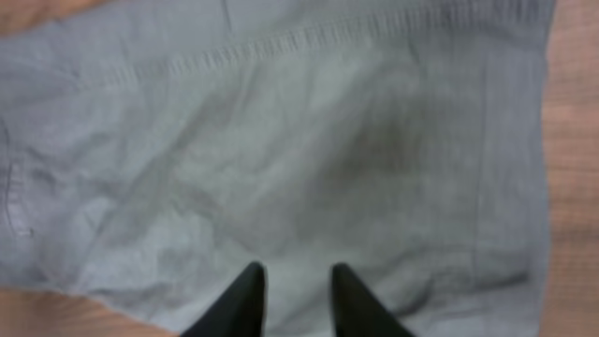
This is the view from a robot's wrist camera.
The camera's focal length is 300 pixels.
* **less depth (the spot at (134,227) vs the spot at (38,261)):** The spot at (134,227)
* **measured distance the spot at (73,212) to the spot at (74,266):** 6.7 cm
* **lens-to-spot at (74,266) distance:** 32.7 cm
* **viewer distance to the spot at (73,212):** 30.6 cm
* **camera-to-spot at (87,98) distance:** 26.4 cm
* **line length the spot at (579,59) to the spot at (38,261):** 50.9 cm
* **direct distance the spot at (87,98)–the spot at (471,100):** 30.1 cm
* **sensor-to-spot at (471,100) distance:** 18.1 cm
